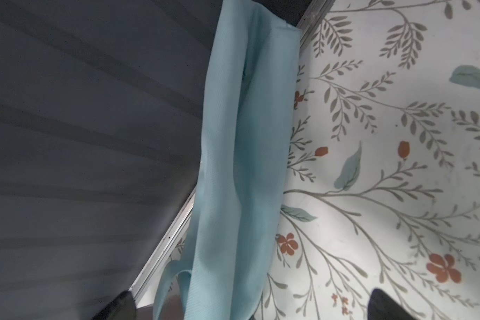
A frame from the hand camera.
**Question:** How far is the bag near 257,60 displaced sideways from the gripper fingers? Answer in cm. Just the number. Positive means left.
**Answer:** -0.9

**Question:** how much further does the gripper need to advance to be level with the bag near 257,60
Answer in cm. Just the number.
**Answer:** 13.0

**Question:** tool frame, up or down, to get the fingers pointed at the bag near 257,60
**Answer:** up

